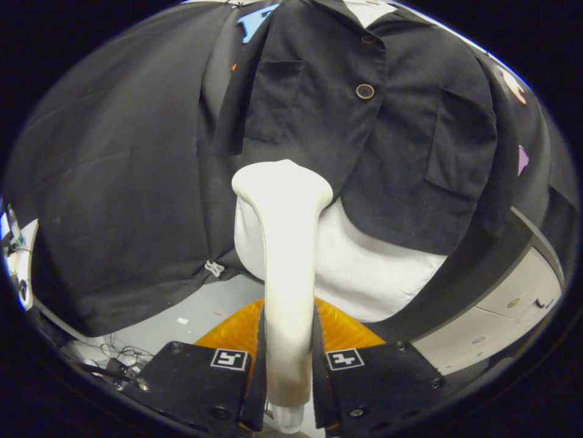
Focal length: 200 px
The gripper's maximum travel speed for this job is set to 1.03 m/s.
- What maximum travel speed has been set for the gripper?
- 1.03 m/s
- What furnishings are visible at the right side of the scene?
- Pale drawers or cabinets
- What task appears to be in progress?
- Using a white handheld object on a garment, possibly steaming it
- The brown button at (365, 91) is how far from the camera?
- 167 millimetres
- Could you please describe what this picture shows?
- A fisheye view shows a gripper with square black-and-white markers holding a smooth white object in front of a dark buttoned jacket, with dark fabric to the left and pale drawers to the right.
